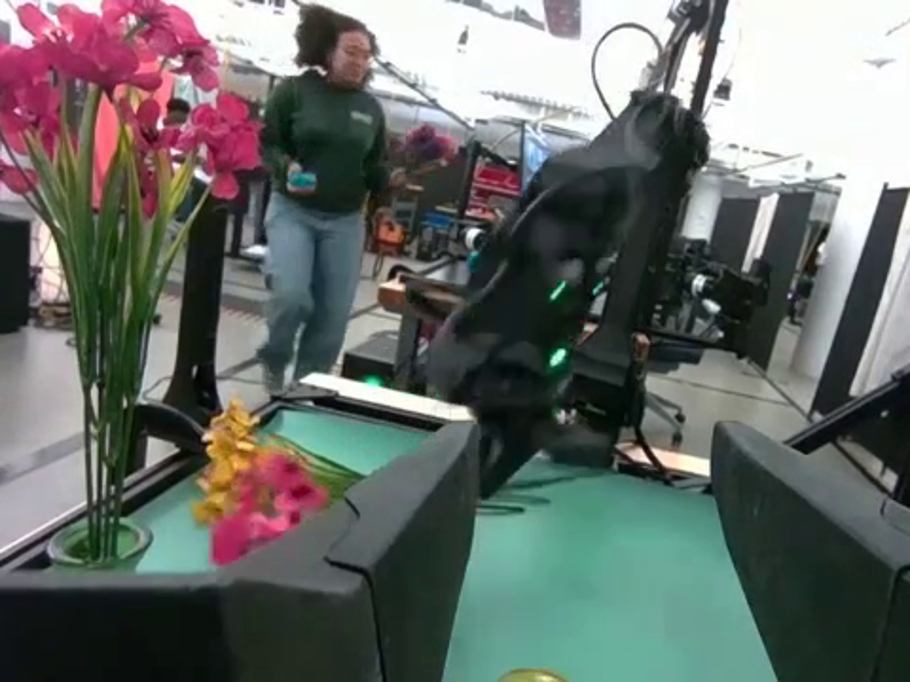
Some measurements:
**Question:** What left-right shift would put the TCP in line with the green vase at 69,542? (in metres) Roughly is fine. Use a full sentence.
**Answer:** Measured left/right from the fingertips, the green vase at 69,542 sits 0.22 metres to the left.

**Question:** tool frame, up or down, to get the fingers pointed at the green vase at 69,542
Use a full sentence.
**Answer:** For pointing at the green vase at 69,542, the required vertical shift in gripper coordinates is down.

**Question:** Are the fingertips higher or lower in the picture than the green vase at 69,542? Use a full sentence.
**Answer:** In the picture, the fingertips appear higher than the green vase at 69,542.

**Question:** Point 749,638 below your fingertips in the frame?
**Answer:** Yes.

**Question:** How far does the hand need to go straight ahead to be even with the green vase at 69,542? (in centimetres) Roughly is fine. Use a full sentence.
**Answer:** To be level with the green vase at 69,542, the gripper must still advance 12 centimetres.

